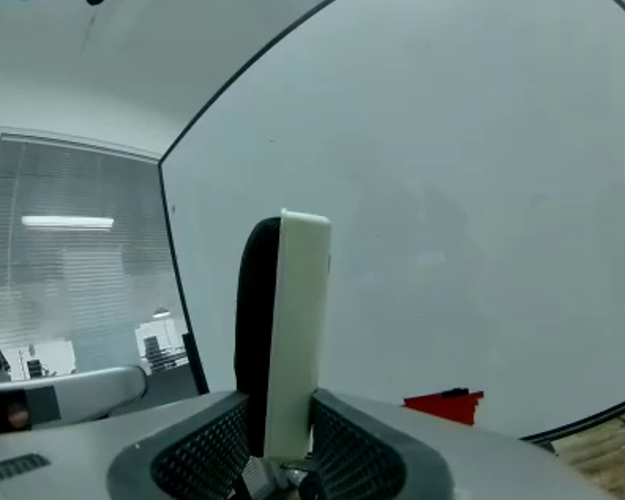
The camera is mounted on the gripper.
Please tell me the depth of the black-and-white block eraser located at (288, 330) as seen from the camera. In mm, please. 98 mm
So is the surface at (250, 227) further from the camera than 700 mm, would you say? No
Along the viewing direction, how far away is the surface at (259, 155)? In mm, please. 431 mm
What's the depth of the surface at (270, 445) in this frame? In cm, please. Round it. 9 cm
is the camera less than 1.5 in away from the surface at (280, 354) No
